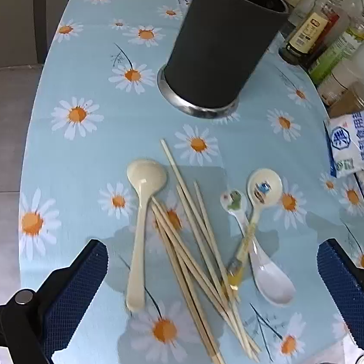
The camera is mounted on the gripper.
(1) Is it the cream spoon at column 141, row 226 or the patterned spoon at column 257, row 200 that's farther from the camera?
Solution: patterned spoon
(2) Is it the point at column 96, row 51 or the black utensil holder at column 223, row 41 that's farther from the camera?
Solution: point at column 96, row 51
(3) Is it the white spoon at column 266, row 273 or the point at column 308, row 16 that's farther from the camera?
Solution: point at column 308, row 16
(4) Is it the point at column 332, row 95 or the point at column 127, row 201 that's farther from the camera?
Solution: point at column 332, row 95
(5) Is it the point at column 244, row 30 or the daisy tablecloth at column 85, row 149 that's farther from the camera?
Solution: daisy tablecloth at column 85, row 149
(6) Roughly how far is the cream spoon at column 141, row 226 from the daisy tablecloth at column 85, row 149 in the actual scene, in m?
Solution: 0.103
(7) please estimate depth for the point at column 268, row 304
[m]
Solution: 0.249
